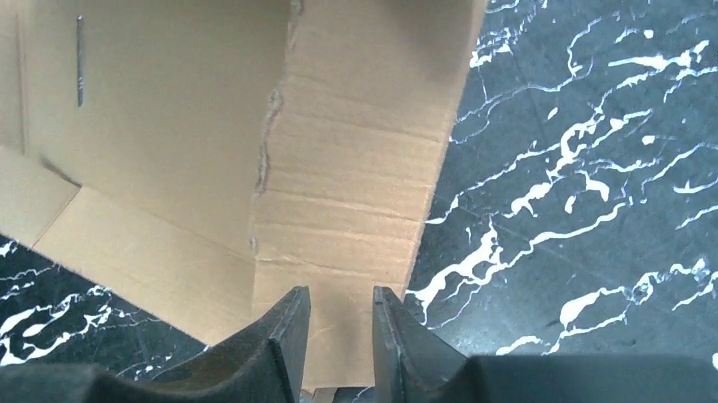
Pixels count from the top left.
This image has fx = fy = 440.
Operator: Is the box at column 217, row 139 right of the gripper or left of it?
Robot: left
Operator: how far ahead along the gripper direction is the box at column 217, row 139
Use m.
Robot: 0.126
